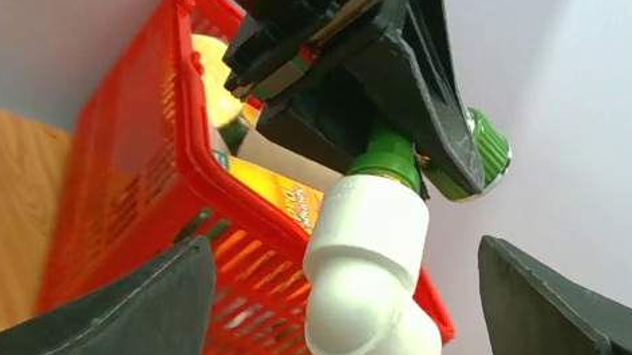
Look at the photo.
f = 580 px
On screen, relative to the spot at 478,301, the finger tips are higher.
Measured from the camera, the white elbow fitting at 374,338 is 16.3 cm away.
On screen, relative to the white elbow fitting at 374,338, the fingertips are higher.
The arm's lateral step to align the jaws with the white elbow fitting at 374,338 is 1.3 cm to the right.
